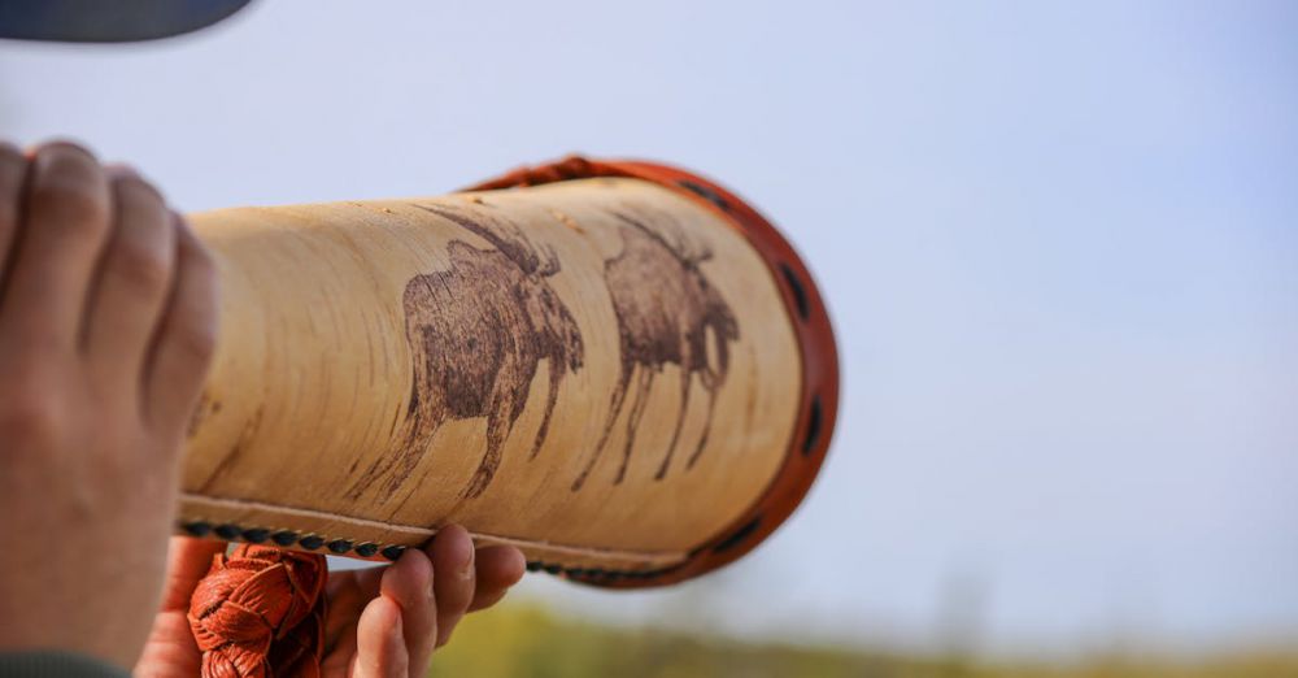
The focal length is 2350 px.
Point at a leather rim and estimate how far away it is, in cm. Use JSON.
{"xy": [806, 335], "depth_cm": 77.9}
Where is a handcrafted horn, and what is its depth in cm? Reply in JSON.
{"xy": [517, 376], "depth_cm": 60.3}
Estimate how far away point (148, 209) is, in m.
0.460
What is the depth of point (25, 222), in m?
0.447
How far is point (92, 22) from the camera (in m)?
0.494
